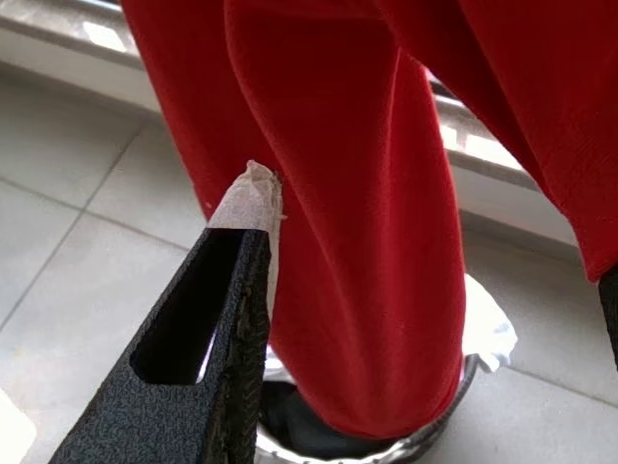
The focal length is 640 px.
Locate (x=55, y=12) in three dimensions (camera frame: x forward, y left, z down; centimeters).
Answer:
(138.0, 52.1, -45.5)

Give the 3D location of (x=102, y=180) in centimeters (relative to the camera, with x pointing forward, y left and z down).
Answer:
(152.4, 46.4, -11.9)

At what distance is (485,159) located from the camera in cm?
103.1

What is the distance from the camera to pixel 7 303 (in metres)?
1.41

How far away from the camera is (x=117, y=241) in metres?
1.43

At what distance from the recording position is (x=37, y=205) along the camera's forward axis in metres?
1.52

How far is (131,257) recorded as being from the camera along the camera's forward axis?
1405mm

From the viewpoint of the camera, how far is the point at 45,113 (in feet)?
5.47

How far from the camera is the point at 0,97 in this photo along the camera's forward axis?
5.657ft

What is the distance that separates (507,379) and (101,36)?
1.03 meters

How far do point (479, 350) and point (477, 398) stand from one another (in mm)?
355

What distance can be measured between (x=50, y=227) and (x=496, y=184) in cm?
97.7

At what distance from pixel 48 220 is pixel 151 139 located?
0.944 ft

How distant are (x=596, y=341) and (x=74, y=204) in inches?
44.81

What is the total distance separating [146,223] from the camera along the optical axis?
56.63 inches

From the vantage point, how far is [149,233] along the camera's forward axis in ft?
4.68

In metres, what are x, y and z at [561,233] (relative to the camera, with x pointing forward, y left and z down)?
(1.133, -0.461, 0.003)
